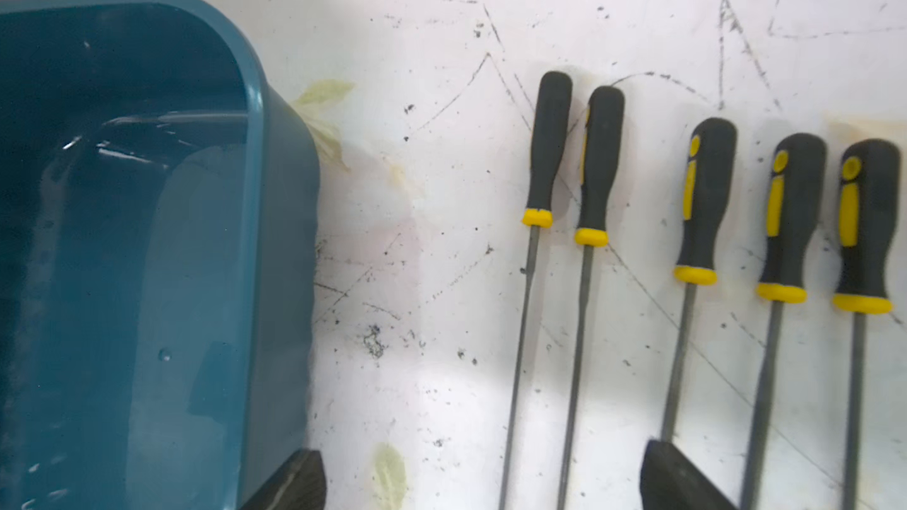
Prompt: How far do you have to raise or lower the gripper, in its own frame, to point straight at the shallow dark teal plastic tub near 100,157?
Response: Up 2.4 centimeters.

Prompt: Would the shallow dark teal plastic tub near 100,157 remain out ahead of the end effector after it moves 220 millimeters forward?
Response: No.

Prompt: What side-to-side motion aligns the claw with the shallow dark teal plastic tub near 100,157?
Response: Left 18.8 centimeters.

